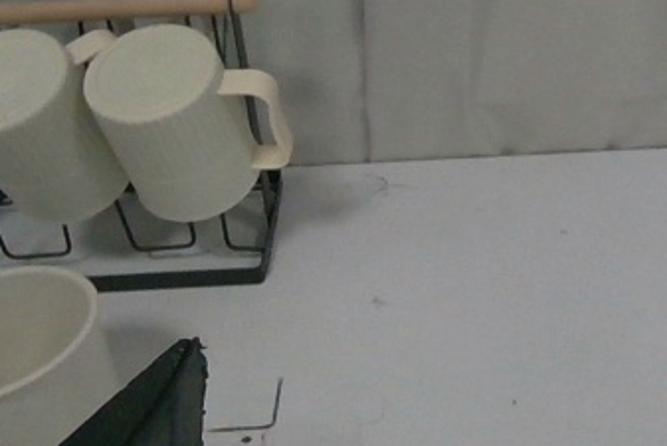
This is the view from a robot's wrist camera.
Q1. Tell me whether the cup at (163, 98) sits left of the fingers. Format: JSON
A1. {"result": true}

Q2. In the direction the gripper is pointing, how far off is the cup at (163, 98) (centimetres)? Format: JSON
A2. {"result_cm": 30.7}

